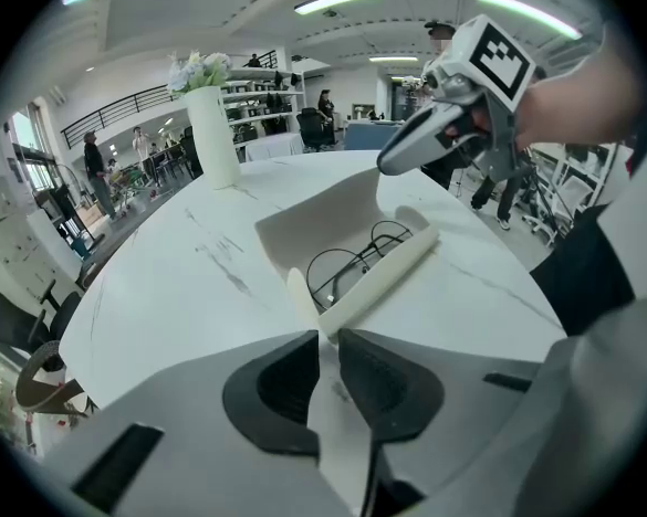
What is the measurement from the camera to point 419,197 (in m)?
0.252

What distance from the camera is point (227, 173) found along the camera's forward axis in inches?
13.66

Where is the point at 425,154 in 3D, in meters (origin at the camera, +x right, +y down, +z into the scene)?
(0.099, -0.102, 0.130)

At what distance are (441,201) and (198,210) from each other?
46.3 centimetres

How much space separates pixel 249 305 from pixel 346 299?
85mm

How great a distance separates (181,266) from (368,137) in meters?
1.778

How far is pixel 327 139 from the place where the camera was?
10.220ft

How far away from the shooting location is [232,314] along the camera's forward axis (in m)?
0.133

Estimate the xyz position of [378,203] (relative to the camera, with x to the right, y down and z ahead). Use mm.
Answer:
(85, -85, 241)

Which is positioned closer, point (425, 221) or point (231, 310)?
point (231, 310)

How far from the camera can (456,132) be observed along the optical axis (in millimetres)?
98

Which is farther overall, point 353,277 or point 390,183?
point 390,183

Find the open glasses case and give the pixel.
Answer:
(308,223)

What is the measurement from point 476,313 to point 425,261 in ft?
0.228

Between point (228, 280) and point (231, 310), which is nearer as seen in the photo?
point (231, 310)

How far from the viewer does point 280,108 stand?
250.2 cm

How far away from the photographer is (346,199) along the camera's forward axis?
6.84 inches

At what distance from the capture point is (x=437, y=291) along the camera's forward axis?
0.130m
